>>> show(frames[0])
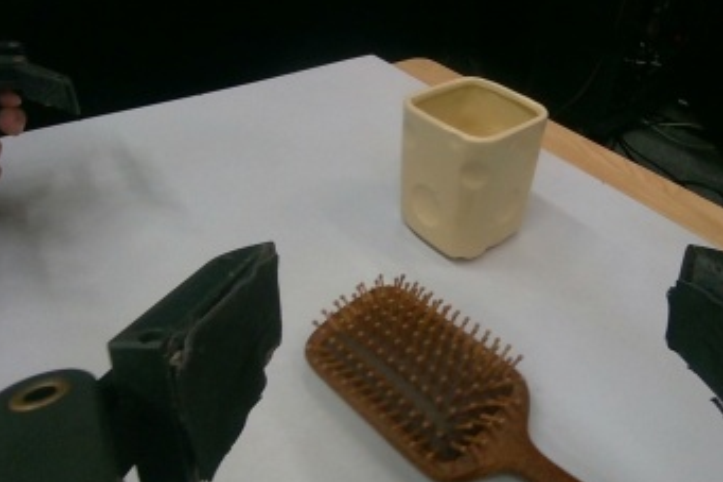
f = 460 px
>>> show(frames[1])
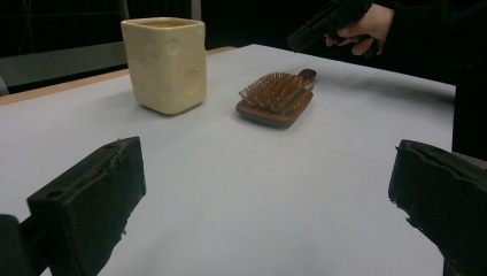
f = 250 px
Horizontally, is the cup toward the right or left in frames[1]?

left

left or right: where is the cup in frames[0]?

right

